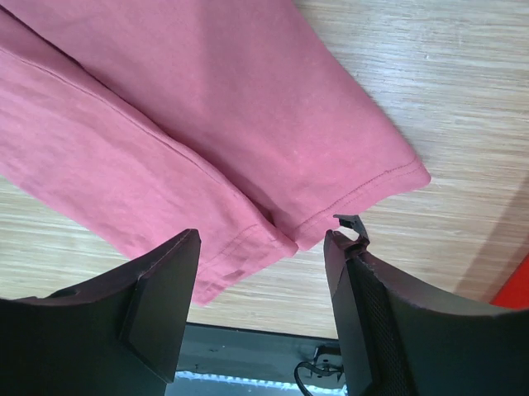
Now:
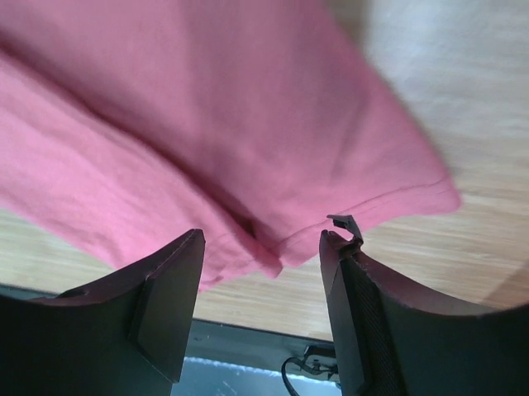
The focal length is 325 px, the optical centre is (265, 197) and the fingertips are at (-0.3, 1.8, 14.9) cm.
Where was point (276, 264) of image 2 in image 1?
[293, 246]
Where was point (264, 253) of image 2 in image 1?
[283, 239]
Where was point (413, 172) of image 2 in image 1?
[393, 157]
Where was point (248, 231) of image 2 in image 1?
[269, 221]
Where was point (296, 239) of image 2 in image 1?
[308, 225]
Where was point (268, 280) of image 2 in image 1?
[282, 273]
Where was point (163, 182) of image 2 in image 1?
[202, 182]
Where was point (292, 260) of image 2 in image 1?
[305, 243]
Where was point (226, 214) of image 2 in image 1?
[252, 207]
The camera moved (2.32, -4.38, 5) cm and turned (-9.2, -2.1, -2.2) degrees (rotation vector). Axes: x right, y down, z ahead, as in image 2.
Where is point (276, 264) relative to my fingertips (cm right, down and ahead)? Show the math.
Same point in image 1: (293, 246)
Lens distortion: small
Corrected for the turn = (293, 246) rotated by (9.2, 2.1, 2.2) degrees = (304, 195)
Shift in y = 195 - 264 = -69 px
Pixels from centre = 195 - 197 = -2 px
Depth = (focal length · move down - pixels from centre · move ahead) / shift = (325 · (-4.38) - (-2) · 5) / (-69) = (-1423.5 - (-10)) / (-69) = -1413.5 / (-69) = 20.5 cm
Right of the camera = (x - centre x) · depth / focal length = (276 - 265) · 20.5 / 325 = 0.7 cm
Down from the camera = (y - centre y) · depth / focal length = (264 - 197) · 20.5 / 325 = 4.2 cm
From the fingertips = (right, down, depth) - fingertips = (0.7, 4.2, 20.5) - (-0.3, 1.8, 14.9) = (1.0, 2.4, 5.6) cm
If I closed now, would that point be between the fingertips? no
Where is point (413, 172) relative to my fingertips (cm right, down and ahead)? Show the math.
Same point in image 1: (393, 157)
Lens distortion: small
Corrected for the turn = (393, 157) rotated by (9.2, 2.1, 2.2) degrees = (414, 107)
Shift in y = 107 - 172 = -65 px
Pixels from centre = 107 - 197 = -90 px
Depth = (focal length · move down - pixels from centre · move ahead) / shift = (325 · (-4.38) - (-90) · 5) / (-65) = (-1423.5 - (-450)) / (-65) = -973.5 / (-65) = 15.0 cm
Right of the camera = (x - centre x) · depth / focal length = (413 - 265) · 15.0 / 325 = 6.8 cm
Down from the camera = (y - centre y) · depth / focal length = (172 - 197) · 15.0 / 325 = -1.2 cm
From the fingertips = (right, down, depth) - fingertips = (6.8, -1.2, 15.0) - (-0.3, 1.8, 14.9) = (7.1, -3.0, 0.1) cm
If I closed now, would that point be between the fingertips? no
